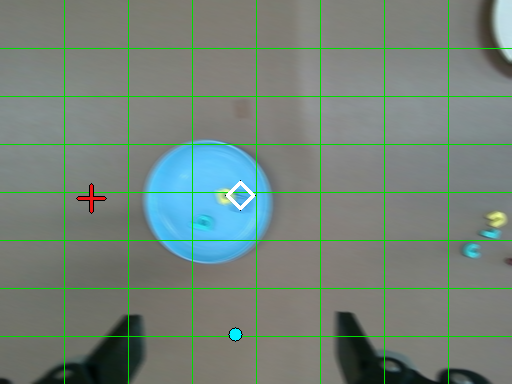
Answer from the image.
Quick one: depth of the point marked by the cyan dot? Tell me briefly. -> Estimated at 57.4 cm.
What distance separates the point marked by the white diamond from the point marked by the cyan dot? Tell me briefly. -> Estimated: 24.9 cm.
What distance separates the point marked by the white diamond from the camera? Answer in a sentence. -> The camera is 54.1 cm from the point marked by the white diamond.
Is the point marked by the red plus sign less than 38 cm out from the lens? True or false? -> false
